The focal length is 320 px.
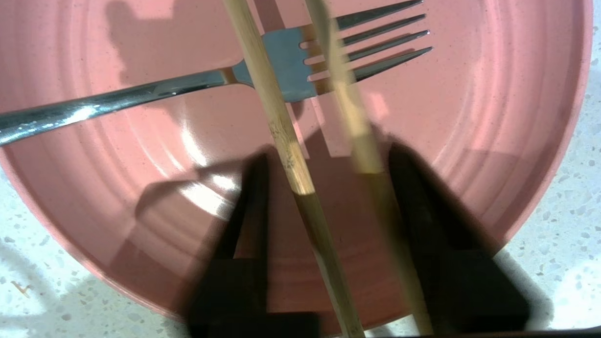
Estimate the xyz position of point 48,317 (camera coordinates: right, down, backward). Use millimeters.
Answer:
(-119, 70, -148)

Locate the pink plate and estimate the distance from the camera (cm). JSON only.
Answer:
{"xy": [481, 117], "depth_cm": 13.2}

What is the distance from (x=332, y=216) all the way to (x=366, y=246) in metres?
0.020

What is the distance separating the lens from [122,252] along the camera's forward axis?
0.388ft

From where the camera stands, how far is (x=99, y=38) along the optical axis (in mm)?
123

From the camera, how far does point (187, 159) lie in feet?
0.431

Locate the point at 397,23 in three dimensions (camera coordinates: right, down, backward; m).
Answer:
(0.039, -0.059, -0.129)

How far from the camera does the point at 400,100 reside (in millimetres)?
132

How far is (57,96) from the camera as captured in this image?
11.8 centimetres

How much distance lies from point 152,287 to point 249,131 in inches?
2.74

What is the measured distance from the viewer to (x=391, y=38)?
5.11 inches

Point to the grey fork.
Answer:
[139, 94]

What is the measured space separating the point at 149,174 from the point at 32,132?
0.130 ft

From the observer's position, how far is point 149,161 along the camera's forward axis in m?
0.129

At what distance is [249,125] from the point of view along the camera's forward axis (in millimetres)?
132

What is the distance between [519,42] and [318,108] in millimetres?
83
